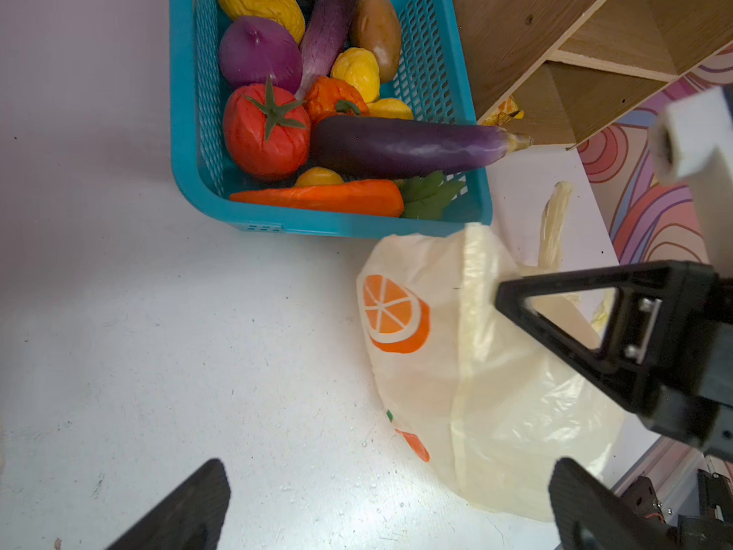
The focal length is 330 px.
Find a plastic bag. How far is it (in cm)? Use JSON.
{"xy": [520, 412], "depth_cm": 20.6}
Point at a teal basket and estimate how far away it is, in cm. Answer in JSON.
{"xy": [430, 84], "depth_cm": 38.0}
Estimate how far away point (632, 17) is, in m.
0.438
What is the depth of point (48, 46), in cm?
27.4
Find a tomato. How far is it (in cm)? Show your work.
Location: (264, 117)
Endpoints: (225, 141), (309, 122)
Span in pixels = √((309 - 225)² + (141 - 122)²) = 86 px
Physical span ≈ 7.2 cm
Depth = focal length × physical span / span in pixels = 330 × 7.2 / 86 = 27.6 cm
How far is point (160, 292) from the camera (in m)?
0.272
